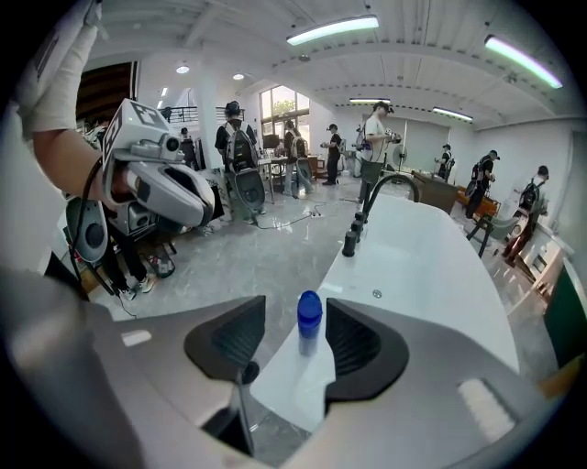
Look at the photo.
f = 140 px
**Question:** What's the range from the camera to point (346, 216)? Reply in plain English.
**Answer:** The z-distance from the camera to point (346, 216) is 2.1 m.

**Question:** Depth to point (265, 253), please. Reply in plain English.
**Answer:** The camera sees point (265, 253) at a depth of 1.4 m.

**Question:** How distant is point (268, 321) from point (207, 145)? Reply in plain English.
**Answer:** Measured in 3D, the distance from point (207, 145) to point (268, 321) is 2.4 m.

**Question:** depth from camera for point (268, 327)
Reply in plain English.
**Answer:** Looking through the camera, point (268, 327) is about 0.8 m away.

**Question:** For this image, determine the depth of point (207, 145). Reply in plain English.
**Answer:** The camera is separated from point (207, 145) by 1.7 m.

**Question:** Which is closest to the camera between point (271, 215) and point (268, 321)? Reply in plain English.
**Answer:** Looking at point (271, 215) and point (268, 321), the camera sits closer to point (268, 321).

